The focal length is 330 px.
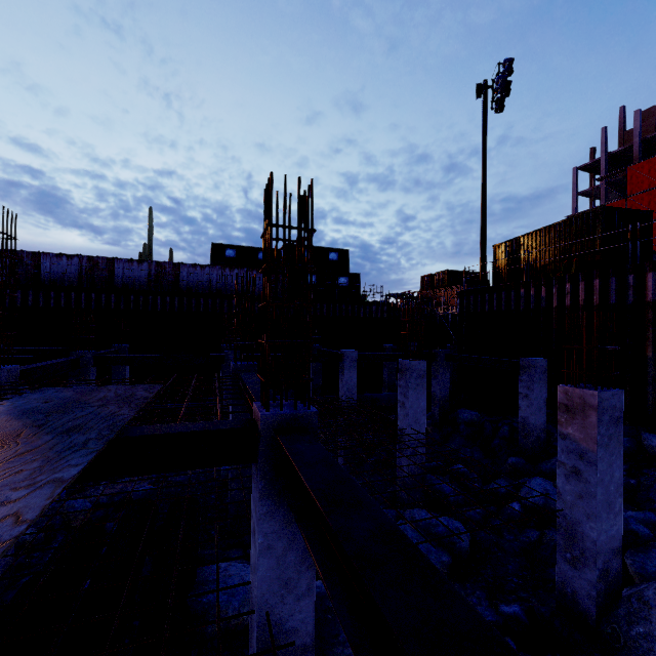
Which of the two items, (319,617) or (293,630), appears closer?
(293,630)

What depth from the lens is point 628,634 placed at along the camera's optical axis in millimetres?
4566

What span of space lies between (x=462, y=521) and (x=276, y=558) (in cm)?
749

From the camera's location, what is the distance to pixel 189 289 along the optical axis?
23.6m

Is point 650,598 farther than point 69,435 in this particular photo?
Yes

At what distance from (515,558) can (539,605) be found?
145cm

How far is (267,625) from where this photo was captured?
3283 mm

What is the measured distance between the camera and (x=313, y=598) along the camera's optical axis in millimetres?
3443

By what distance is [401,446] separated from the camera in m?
9.97

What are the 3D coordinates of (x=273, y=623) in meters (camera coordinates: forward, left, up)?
(3.30, 0.55, -2.98)

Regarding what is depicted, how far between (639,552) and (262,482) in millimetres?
7584

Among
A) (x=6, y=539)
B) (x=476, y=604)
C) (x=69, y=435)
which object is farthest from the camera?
(x=476, y=604)

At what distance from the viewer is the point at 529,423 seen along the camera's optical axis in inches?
450

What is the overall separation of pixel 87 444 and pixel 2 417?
1588 mm

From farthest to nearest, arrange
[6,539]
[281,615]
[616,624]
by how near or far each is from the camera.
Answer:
1. [616,624]
2. [281,615]
3. [6,539]

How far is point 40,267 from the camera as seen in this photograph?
20.6m

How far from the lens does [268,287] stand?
338cm

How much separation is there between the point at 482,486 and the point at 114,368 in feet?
54.0

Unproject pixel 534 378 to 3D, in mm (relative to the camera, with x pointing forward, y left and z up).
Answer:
(11289, -7109, -1746)

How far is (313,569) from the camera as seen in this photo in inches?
136

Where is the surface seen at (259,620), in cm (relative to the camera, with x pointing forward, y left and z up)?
(326, 68, -291)

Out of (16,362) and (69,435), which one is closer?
(69,435)

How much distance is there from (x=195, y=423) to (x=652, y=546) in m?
8.64
